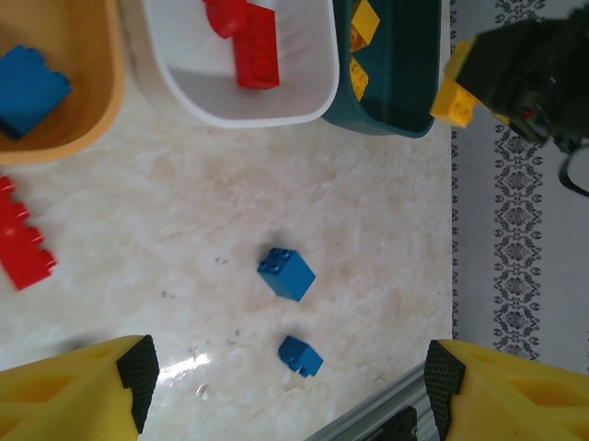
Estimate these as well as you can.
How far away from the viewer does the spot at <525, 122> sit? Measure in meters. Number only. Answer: 0.247
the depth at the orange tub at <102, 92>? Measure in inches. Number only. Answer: 8.1
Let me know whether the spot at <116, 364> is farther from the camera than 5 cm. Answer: Yes
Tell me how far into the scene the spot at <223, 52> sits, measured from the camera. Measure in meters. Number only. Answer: 0.307
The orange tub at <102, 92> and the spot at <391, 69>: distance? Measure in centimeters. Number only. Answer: 36.5
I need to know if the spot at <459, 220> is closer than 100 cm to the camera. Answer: Yes
